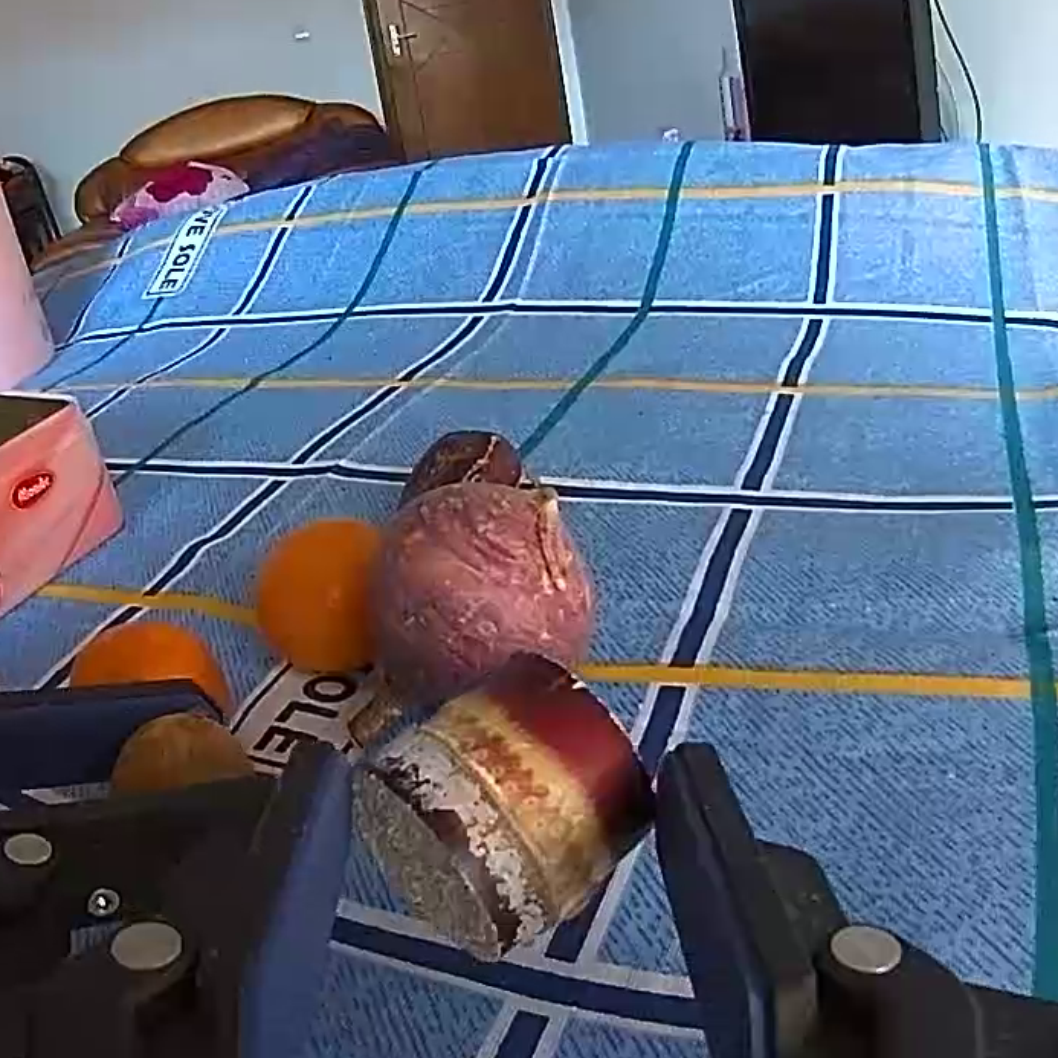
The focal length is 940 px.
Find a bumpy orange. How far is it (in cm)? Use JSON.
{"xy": [312, 585], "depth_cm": 21.0}
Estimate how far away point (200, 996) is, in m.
0.073
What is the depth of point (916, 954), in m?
0.074
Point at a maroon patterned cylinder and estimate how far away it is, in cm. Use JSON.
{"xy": [498, 812], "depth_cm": 11.0}
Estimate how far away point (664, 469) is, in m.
0.284
